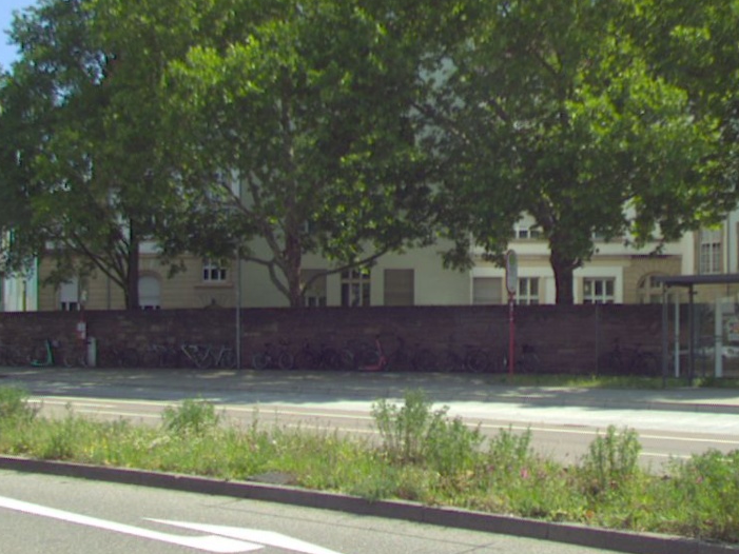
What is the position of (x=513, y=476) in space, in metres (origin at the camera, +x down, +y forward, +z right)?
(1.53, 8.22, 1.14)

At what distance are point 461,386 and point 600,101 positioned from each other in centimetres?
810

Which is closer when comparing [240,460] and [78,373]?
[240,460]

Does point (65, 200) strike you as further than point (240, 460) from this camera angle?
Yes

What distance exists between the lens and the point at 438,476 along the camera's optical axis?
28.4 feet

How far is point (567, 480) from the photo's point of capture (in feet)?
27.3

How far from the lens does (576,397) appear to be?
2300 cm

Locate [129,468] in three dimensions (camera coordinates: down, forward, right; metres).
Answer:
(1.68, 9.48, -2.17)

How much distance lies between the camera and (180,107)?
29727mm

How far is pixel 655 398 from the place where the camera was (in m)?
22.1

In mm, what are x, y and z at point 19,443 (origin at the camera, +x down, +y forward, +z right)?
(1697, 10980, -3652)

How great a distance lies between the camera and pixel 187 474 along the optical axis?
30.2 feet

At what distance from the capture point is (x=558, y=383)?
2835 centimetres

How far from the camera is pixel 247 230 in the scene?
39519 millimetres

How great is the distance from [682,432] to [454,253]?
25185 mm

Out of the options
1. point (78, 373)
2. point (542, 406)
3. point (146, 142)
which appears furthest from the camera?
point (78, 373)

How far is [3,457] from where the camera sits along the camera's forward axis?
34.2ft

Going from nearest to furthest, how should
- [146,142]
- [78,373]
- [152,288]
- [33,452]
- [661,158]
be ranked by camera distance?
[33,452] < [661,158] < [146,142] < [78,373] < [152,288]

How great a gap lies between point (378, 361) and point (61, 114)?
1461 cm

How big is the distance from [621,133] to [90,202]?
73.1 ft

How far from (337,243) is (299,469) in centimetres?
3382

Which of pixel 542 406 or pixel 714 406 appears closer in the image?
pixel 714 406

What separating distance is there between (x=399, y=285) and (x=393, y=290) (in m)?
0.33
